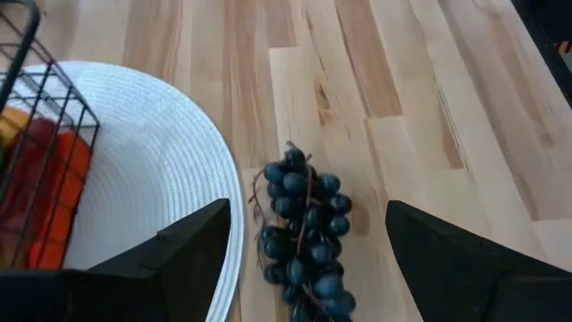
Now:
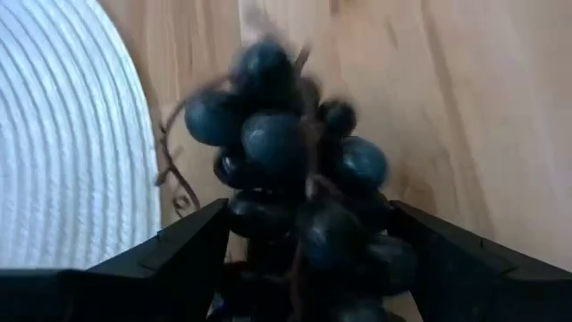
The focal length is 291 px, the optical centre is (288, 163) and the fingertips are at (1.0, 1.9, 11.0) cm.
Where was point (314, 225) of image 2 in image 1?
[310, 213]
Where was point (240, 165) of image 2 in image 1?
[281, 190]
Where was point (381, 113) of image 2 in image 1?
[342, 170]
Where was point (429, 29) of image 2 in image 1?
[368, 132]
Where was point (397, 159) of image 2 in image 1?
[351, 194]
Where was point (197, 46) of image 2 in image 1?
[257, 142]
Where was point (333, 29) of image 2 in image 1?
[322, 132]
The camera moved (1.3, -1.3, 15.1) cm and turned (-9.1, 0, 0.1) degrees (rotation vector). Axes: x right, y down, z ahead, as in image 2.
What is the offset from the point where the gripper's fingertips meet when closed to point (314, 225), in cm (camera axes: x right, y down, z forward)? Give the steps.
Same point in image 1: (310, 213)
Lens distortion: small
With the camera's turn undone = (310, 213) rotated by (9.1, 0, -0.1) degrees = (310, 166)
Disparity in y = 166 - 225 = -59 px
Pixels from centre = 166 - 163 = 3 px
Depth = (focal length * move down - pixels from centre * move ahead) / disparity = (291 * (-1.3) - 3 * 15.1) / (-59) = (-378.3 - 45.3) / (-59) = -423.6 / (-59) = 7.2 cm
Right of the camera = (x - centre x) * depth / focal length = (314 - 288) * 7.2 / 291 = 0.6 cm
Down from the camera = (y - centre y) * depth / focal length = (225 - 163) * 7.2 / 291 = 1.5 cm
Offset = (right, down, depth) - fingertips = (0.6, 1.5, 7.2) - (1.0, 1.9, 11.0) = (-0.4, -0.4, -3.8) cm
Between the fingers? maybe
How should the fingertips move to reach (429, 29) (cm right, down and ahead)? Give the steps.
Same point in image 1: (368, 132)
Lens distortion: small
With the camera's turn undone = (368, 132) rotated by (9.1, 0, -0.1) degrees = (370, 84)
Disparity in x = 370 - 429 = -59 px
Pixels from centre = 370 - 288 = 82 px
Depth = (focal length * move right - pixels from centre * move ahead) / disparity = (291 * 1.3 - 82 * 15.1) / (-59) = (378.3 - 1238.2) / (-59) = -859.9 / (-59) = 14.6 cm
Right of the camera = (x - centre x) * depth / focal length = (429 - 288) * 14.6 / 291 = 7.1 cm
Down from the camera = (y - centre y) * depth / focal length = (29 - 163) * 14.6 / 291 = -6.7 cm
Offset = (right, down, depth) - fingertips = (7.1, -6.7, 14.6) - (1.0, 1.9, 11.0) = (6.1, -8.6, 3.6) cm
Between the fingers? no
